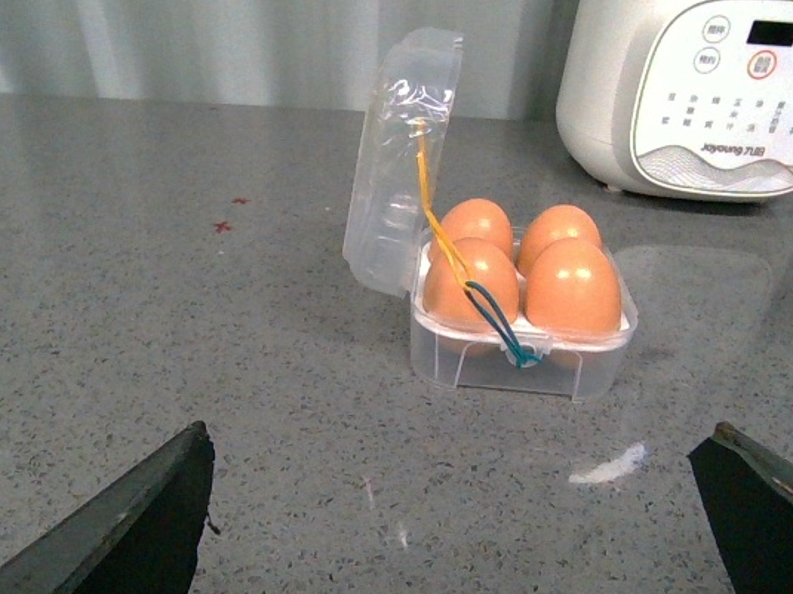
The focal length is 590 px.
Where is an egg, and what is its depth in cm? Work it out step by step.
Pixel: (561, 221)
Edges: (518, 249), (592, 220)
Apparent span = √((592 − 518)² + (249 − 220)²) = 79 px
Real span ≈ 3.8 cm
Depth = focal length × real span / apparent span = 590 × 3.8 / 79 = 28.4 cm
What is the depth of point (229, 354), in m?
0.279
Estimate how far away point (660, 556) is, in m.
0.197
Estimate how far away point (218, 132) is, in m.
0.600
